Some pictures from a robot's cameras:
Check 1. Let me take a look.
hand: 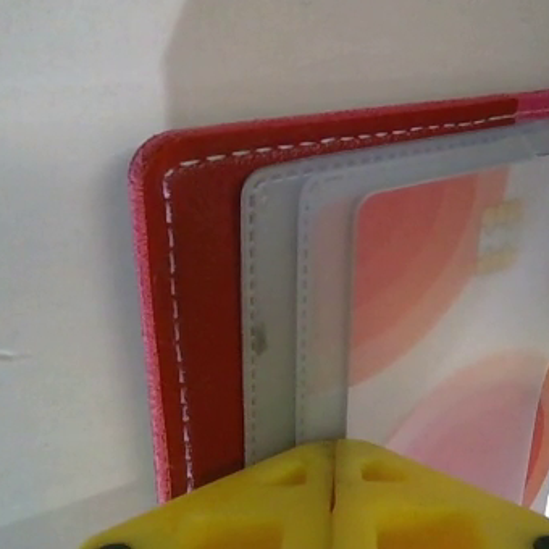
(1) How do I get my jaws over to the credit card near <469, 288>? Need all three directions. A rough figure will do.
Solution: Right by 1 inch, up by 1 inch, forward by 1 inch.
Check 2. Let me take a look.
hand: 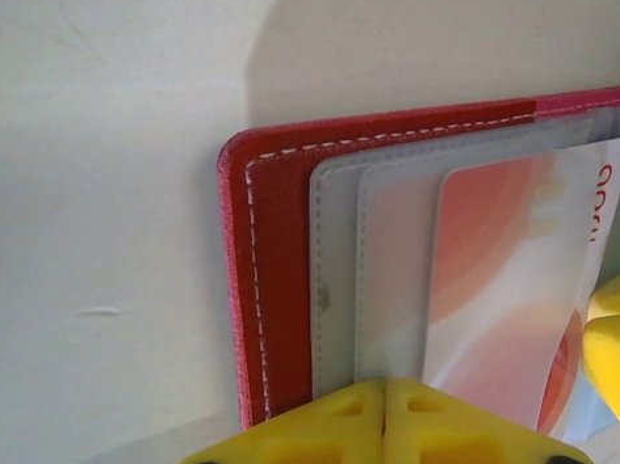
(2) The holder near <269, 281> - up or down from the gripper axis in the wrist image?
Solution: Up.
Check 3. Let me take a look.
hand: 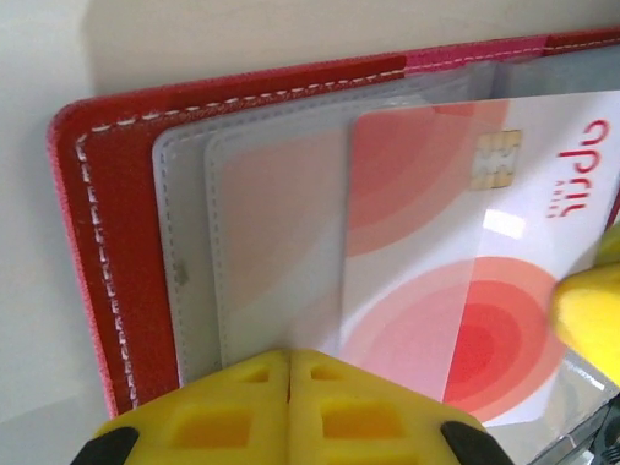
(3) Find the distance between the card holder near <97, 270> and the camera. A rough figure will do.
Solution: 3 inches.
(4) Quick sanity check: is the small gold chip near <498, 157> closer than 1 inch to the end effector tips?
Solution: Nope.
